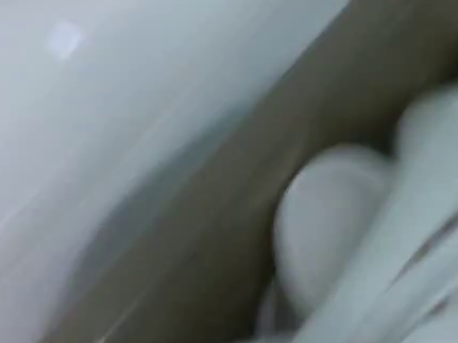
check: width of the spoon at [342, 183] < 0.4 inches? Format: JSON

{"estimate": false}

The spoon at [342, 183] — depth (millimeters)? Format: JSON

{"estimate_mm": 281}

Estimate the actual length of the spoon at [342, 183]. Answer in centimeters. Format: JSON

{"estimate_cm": 4.9}

